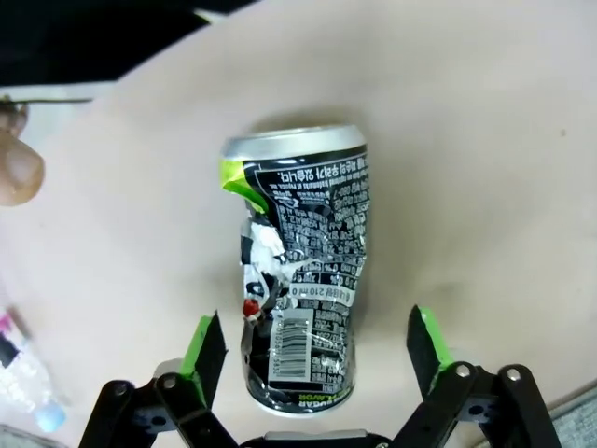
1. gripper aperture needed for the dark can @ <298, 271> (centimetres)? Reply in plain English.
Approximately 4.4 cm.
2. I'd like the distance from the camera to the dark can @ <298, 271>. [centimetres] Reply in plain English.
It's roughly 11.3 cm from the lens.
